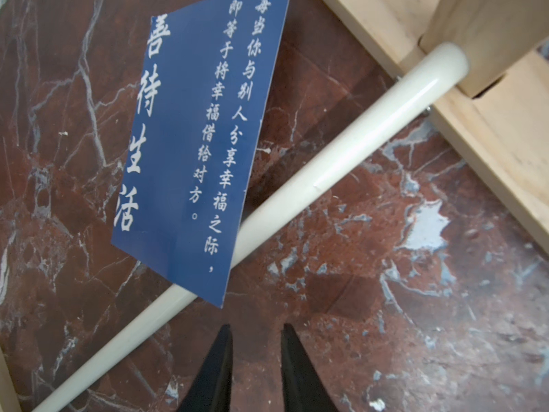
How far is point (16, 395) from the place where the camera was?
20.8 cm

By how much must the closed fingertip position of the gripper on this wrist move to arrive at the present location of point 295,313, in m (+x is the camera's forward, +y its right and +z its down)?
(0.025, 0.018, 0.002)

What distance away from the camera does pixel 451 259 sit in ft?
0.328

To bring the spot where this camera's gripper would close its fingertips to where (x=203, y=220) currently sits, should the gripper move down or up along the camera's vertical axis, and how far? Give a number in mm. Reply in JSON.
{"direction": "up", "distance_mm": 43}

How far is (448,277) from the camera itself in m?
0.100

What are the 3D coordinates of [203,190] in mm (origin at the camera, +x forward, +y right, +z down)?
(112, -36, -7)

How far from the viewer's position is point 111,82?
0.518 ft

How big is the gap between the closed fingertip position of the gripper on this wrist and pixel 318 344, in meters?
0.039

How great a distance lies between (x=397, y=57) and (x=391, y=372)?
12.5 cm

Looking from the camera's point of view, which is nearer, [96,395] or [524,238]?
[524,238]

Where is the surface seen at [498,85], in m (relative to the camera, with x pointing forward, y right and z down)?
(0.086, 0.077, -0.039)

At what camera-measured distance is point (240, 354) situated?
13.1 centimetres

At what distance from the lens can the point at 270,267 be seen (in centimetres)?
12.4

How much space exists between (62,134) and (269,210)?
7.79 inches

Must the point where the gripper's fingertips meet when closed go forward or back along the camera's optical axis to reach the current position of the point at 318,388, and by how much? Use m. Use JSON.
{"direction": "back", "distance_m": 0.031}

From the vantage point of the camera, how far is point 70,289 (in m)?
0.178

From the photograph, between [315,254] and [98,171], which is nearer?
[315,254]

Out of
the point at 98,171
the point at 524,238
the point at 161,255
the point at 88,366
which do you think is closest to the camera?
the point at 524,238

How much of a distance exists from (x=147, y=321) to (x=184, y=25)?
0.160 meters

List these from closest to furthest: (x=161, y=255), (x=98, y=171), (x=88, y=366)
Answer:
(x=161, y=255) → (x=88, y=366) → (x=98, y=171)

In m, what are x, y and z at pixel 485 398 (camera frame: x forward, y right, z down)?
(0.098, 0.082, 0.071)

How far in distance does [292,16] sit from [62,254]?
236 mm

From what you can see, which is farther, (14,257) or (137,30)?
(14,257)

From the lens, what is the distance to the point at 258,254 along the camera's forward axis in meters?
0.126

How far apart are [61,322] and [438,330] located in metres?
0.266

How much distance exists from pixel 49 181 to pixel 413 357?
27.8cm

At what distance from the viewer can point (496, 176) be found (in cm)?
8.7
